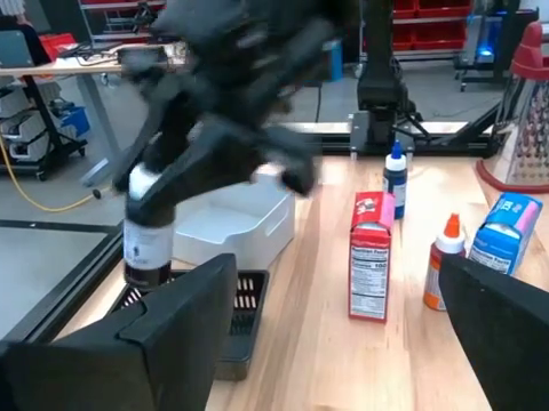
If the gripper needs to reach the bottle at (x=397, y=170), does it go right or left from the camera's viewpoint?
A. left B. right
B.
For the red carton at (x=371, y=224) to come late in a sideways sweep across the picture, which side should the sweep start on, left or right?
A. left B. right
A.
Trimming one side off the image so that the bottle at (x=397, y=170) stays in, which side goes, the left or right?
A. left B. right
A.
